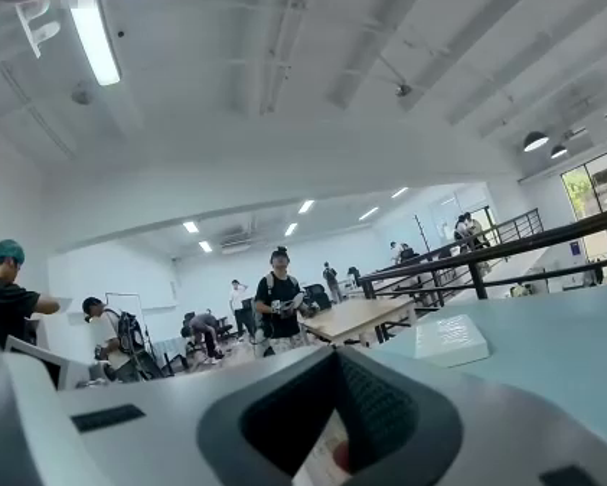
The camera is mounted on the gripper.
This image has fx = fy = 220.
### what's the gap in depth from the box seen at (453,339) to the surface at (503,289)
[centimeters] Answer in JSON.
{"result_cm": 273}

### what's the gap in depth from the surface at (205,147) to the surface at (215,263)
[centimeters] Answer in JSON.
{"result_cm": 362}

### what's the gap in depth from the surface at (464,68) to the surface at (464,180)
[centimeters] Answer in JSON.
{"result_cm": 146}

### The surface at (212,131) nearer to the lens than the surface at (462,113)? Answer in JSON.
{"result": true}

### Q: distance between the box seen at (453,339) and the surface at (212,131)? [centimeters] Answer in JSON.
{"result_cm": 310}

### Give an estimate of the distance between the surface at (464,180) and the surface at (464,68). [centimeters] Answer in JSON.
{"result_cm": 238}

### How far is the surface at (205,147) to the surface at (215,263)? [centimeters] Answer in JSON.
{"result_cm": 421}

